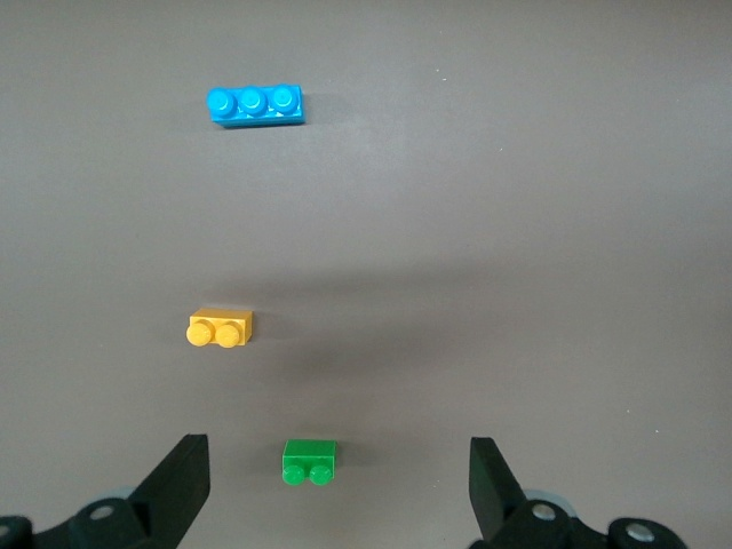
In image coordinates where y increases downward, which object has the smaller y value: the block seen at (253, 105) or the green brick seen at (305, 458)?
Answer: The block
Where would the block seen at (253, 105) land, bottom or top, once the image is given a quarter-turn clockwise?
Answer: Top
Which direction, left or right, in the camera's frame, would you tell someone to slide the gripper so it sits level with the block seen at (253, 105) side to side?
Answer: Left
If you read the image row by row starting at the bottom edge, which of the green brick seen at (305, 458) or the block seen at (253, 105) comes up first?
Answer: The green brick
